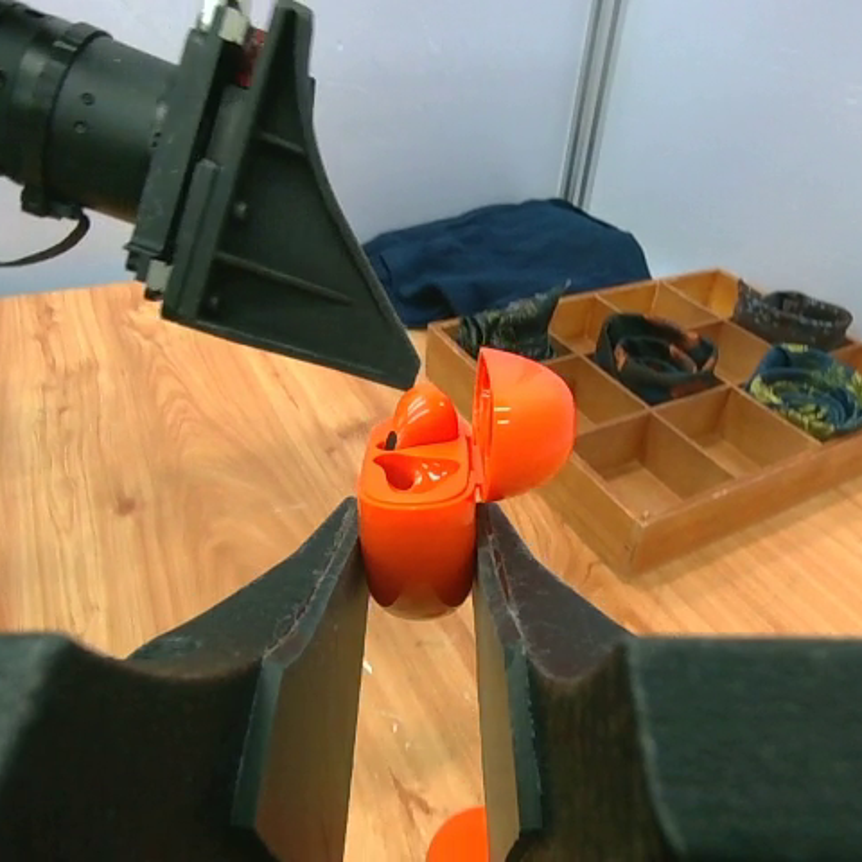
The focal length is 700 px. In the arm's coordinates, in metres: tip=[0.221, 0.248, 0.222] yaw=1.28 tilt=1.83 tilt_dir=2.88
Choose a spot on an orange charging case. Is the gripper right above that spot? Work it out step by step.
Orange charging case: pixel (448, 466)
Spot straight below the gripper: (422, 518)
Offset right in the picture ≈ 0.003 m
Offset up in the picture ≈ -0.011 m, after correcting for the viewing angle (in raw pixels, the point is above the landing spot)
Picture right, in the arm's axes = (cos(yaw), sin(yaw)) = (cos(1.28), sin(1.28)) = (0.287, 0.958)
Picture up, in the arm's axes = (-sin(yaw), cos(yaw)) = (-0.958, 0.287)
Move = offset right × picture right + offset up × picture up = 0.003 × (0.287, 0.958) + (-0.011) × (-0.958, 0.287) = (0.011, 0.000) m
Goal = tip + move = (0.221, 0.248) + (0.011, 0.000) = (0.232, 0.248) m
Distance to move = √(0.011² + 0.000²) = 0.011 m
Lined up (within 0.02 m)? 0.011 < 0.02, so yes
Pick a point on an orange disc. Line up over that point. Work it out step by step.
Orange disc: pixel (464, 835)
Spot straight below the gripper: (422, 518)
Offset right in the picture ≈ 0.031 m
Offset up in the picture ≈ 0.026 m, after correcting for the viewing angle (in raw pixels, the point is below the landing spot)
Picture right, in the arm's axes = (cos(yaw), sin(yaw)) = (cos(1.28), sin(1.28)) = (0.287, 0.958)
Picture up, in the arm's axes = (-sin(yaw), cos(yaw)) = (-0.958, 0.287)
Move = offset right × picture right + offset up × picture up = 0.031 × (0.287, 0.958) + 0.026 × (-0.958, 0.287) = (-0.016, 0.037) m
Goal = tip + move = (0.221, 0.248) + (-0.016, 0.037) = (0.205, 0.285) m
Distance to move = √((-0.016)² + 0.037²) = 0.040 m
Lined up already (within 0.02 m)? 0.040 ≥ 0.02, so no
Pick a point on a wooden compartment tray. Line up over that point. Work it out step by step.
Wooden compartment tray: pixel (659, 480)
Spot straight below the gripper: (422, 518)
Offset right in the picture ≈ 0.176 m
Offset up in the picture ≈ 0.281 m
Picture right, in the arm's axes = (cos(yaw), sin(yaw)) = (cos(1.28), sin(1.28)) = (0.287, 0.958)
Picture up, in the arm's axes = (-sin(yaw), cos(yaw)) = (-0.958, 0.287)
Move = offset right × picture right + offset up × picture up = 0.176 × (0.287, 0.958) + 0.281 × (-0.958, 0.287) = (-0.219, 0.249) m
Goal = tip + move = (0.221, 0.248) + (-0.219, 0.249) = (0.002, 0.497) m
Distance to move = √((-0.219)² + 0.249²) = 0.332 m
Lined up already (within 0.02 m)? 0.332 ≥ 0.02, so no
